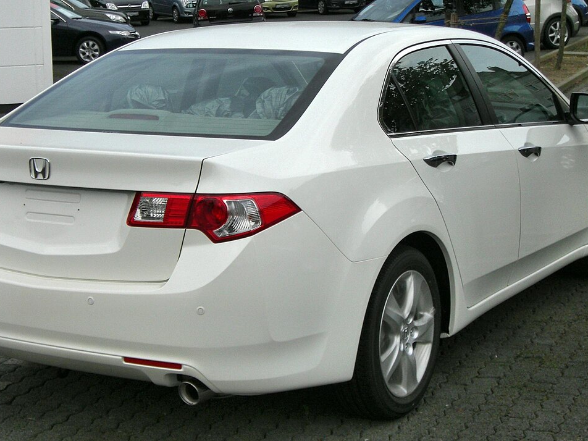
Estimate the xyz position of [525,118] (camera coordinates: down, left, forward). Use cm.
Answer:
(-53, -122, 517)

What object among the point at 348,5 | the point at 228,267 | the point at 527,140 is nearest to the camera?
the point at 228,267

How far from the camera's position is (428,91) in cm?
445

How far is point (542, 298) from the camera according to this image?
5916 mm

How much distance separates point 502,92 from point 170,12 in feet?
104

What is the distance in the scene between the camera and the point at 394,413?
4.02m

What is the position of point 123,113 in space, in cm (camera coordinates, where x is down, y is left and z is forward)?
(-44, 70, 405)

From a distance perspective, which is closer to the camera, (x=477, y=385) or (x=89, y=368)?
(x=89, y=368)

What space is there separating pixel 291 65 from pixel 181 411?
60.6 inches

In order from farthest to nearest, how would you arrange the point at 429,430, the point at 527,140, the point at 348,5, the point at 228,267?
the point at 348,5 → the point at 527,140 → the point at 429,430 → the point at 228,267

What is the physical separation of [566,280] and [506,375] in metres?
1.88

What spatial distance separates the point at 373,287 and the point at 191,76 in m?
1.23

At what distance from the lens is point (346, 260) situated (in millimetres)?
3566

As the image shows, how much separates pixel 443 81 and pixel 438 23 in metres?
15.0

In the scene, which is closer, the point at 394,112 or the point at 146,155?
the point at 146,155

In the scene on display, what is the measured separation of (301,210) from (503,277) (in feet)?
5.77

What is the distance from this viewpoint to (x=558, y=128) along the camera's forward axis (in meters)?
5.33

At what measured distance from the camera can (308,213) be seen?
346 centimetres

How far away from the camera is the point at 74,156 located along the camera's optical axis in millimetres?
3478

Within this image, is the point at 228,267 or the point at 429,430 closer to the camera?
the point at 228,267

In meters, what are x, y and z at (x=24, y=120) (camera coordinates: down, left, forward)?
(-0.42, 1.15, 4.15)

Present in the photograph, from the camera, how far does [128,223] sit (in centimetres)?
340

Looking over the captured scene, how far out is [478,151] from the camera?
451cm
